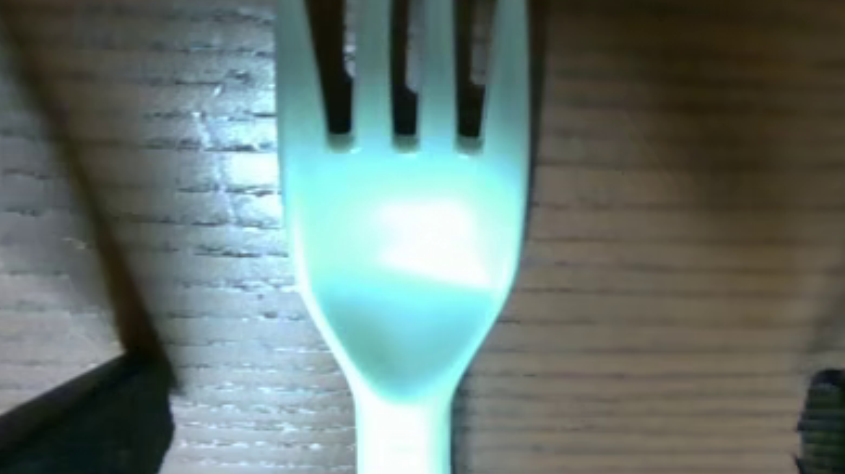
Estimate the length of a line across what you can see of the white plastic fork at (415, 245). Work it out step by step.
True size ≈ 2.5 cm
Edge pixels: (291, 248), (521, 244)
Size in pixels = sqrt((521 - 291)^2 + (248 - 244)^2) = 230 px
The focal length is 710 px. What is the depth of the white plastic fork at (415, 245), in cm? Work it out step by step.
Distance from the camera = focal length * true size / size in pixels = 710 * 2.5 / 230 = 7.7 cm
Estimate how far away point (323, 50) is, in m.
0.07
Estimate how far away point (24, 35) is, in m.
0.07
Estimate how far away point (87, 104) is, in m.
0.07
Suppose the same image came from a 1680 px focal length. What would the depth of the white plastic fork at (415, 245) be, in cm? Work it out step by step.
Distance from the camera = focal length * true size / size in pixels = 1680 * 2.5 / 230 = 18.3 cm
